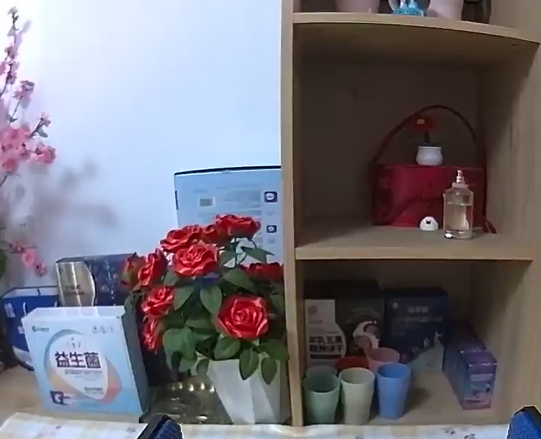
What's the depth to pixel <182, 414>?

Roughly 0.900 meters

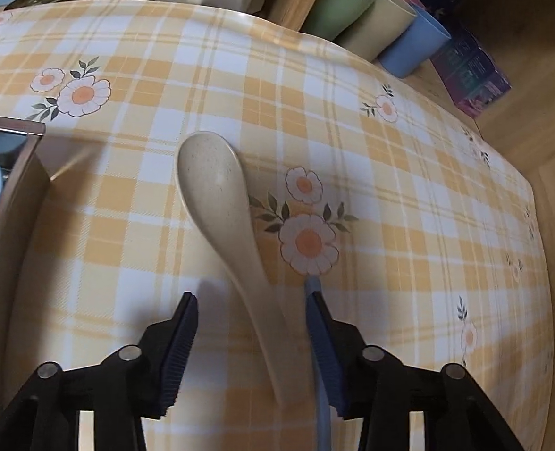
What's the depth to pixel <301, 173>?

Roughly 0.186 meters

